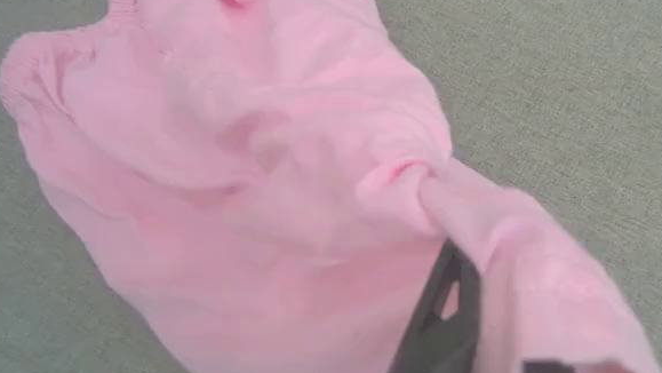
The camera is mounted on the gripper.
Q: Who's farther from the camera here, the spot at pixel (x=503, y=169) or the spot at pixel (x=199, y=155)? Return JSON.
A: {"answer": "spot at pixel (x=503, y=169)"}
Q: Need depth of the spot at pixel (x=504, y=119) from the camera. Use mm. Return JSON.
A: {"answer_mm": 278}
Q: is the spot at pixel (x=6, y=336) behind the spot at pixel (x=150, y=200) depth-wise
Return JSON.
A: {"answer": true}
Q: Give the 3D distance separating the spot at pixel (x=503, y=169) and the spot at pixel (x=6, y=336). Use mm. Return JSON.
A: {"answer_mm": 245}
Q: Estimate the true distance between the spot at pixel (x=150, y=200) and the spot at pixel (x=504, y=119). Use mm. Return JSON.
A: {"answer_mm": 166}
Q: Estimate depth: the spot at pixel (x=568, y=114). Use mm. Return JSON.
A: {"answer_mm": 273}
